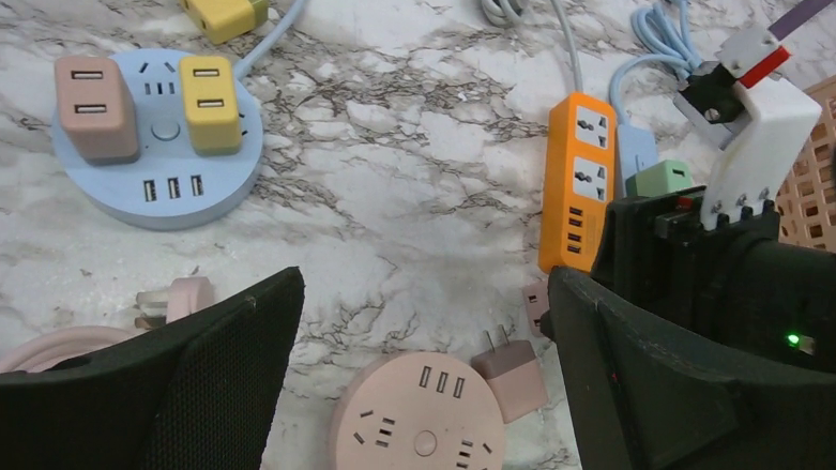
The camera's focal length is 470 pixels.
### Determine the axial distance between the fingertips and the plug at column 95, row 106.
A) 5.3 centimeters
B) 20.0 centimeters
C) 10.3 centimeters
C

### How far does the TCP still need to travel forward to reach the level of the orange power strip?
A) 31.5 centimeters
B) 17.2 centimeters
B

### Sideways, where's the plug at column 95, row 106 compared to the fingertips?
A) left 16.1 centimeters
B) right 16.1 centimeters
A

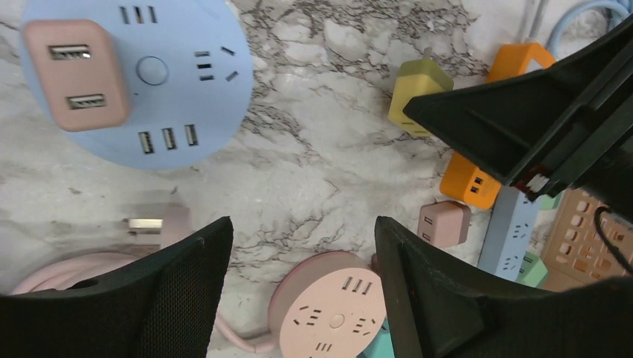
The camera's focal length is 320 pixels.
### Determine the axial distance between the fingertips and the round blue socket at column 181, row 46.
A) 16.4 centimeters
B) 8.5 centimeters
B

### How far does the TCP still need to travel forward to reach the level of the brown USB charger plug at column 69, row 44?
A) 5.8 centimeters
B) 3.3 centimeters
B

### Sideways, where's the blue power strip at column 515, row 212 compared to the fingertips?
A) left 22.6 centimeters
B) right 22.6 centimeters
B

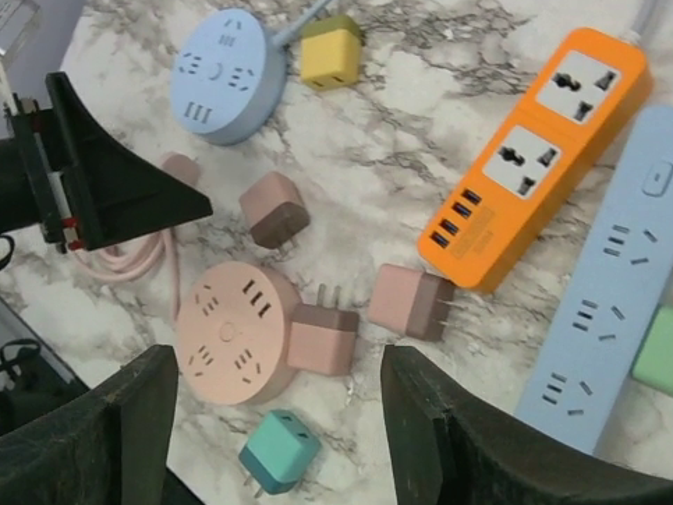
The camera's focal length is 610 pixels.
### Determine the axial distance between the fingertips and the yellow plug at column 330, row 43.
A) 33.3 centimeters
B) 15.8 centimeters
A

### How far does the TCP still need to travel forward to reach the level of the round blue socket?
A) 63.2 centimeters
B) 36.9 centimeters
B

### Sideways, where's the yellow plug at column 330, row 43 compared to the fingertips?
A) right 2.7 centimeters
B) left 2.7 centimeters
A

